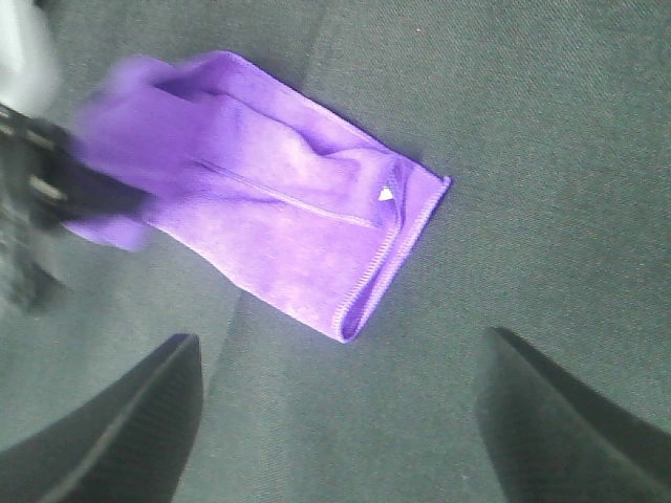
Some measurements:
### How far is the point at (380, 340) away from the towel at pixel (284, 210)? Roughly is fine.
11 cm

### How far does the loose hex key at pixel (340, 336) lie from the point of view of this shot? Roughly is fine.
I can't spot any loose hex key.

